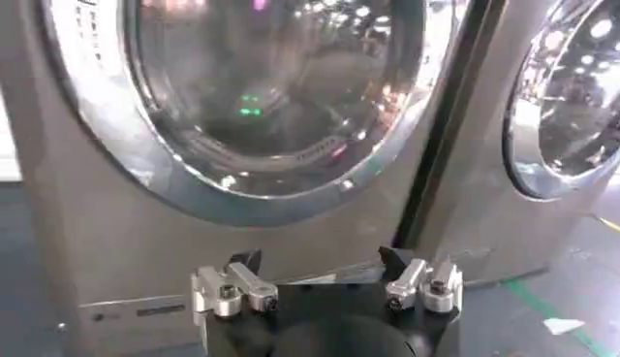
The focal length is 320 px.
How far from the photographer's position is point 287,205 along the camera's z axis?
0.542 meters

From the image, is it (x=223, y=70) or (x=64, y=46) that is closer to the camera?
(x=64, y=46)

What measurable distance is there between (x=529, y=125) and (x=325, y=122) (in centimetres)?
44.3

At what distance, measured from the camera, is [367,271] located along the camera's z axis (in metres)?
0.757

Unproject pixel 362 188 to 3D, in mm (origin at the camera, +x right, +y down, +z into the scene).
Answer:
(103, 19, 601)

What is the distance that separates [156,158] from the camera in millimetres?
420

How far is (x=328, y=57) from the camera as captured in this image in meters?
0.537

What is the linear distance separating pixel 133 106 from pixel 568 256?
130.6cm

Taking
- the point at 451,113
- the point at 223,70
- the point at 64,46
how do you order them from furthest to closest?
the point at 451,113, the point at 223,70, the point at 64,46

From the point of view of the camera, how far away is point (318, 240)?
64.5 centimetres

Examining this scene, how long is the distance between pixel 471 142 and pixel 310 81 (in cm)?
37.0

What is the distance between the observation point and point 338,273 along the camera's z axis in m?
0.709

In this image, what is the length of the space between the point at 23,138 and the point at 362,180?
19.56 inches

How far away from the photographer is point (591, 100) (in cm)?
73.8

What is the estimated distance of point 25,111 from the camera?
37.4 centimetres

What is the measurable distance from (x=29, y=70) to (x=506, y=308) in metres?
1.056

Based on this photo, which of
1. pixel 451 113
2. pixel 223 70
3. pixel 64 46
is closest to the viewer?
pixel 64 46

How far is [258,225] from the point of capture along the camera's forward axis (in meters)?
0.540

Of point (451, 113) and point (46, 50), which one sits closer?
point (46, 50)

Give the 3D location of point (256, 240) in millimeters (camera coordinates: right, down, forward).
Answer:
(-93, 110, 576)

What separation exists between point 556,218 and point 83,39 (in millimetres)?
1143

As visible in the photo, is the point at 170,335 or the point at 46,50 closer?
the point at 46,50

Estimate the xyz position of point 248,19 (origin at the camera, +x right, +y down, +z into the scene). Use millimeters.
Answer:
(-83, -222, 445)
